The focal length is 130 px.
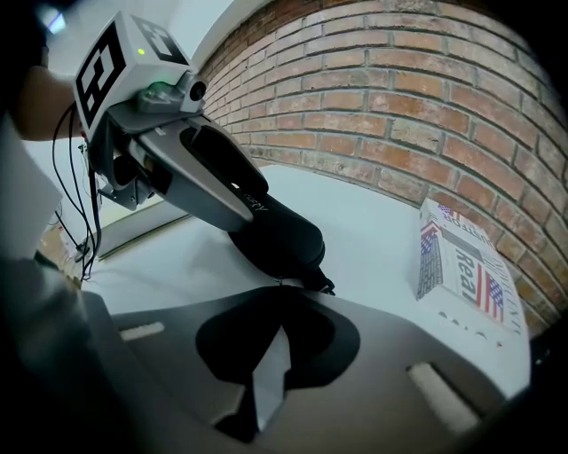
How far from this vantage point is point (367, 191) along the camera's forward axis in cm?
30.6

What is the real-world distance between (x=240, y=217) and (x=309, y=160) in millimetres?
389

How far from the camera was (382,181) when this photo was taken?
0.282 meters

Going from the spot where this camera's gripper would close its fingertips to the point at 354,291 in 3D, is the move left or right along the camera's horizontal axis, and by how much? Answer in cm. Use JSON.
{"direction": "right", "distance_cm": 7.5}

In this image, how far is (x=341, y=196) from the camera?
27.8cm

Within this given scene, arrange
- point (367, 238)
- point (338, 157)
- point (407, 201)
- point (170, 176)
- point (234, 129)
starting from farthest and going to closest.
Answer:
point (234, 129) > point (338, 157) > point (407, 201) > point (367, 238) > point (170, 176)

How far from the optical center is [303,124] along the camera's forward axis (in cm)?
36.2

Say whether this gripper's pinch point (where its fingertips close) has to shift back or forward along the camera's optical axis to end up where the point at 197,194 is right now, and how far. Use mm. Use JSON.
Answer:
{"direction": "back", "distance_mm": 37}

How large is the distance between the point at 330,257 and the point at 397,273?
0.082 metres

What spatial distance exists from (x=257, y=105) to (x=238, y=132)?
212 mm

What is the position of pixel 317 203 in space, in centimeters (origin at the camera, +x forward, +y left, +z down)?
(25.3, -6.4, -3.7)

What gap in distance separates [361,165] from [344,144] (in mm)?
72

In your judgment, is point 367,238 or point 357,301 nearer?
point 357,301

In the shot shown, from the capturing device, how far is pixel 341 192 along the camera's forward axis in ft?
0.964

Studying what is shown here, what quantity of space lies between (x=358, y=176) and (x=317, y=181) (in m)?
0.111

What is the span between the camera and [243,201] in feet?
0.309

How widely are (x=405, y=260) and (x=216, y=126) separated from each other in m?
0.273

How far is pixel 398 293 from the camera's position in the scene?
0.102 m

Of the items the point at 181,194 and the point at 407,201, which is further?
the point at 407,201

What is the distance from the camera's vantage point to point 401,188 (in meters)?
0.253

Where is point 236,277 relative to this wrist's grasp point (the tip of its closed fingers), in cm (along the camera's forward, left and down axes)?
(1.9, 4.1, 0.3)

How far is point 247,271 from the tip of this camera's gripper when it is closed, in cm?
4.0

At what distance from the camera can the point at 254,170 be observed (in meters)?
0.135

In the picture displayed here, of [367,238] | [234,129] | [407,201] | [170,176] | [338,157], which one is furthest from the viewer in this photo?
[234,129]

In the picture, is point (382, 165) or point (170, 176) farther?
point (382, 165)

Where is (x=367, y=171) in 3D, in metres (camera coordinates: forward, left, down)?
(0.297, -0.213, -0.131)

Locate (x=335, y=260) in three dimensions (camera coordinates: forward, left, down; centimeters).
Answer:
(14.5, -5.9, 4.3)
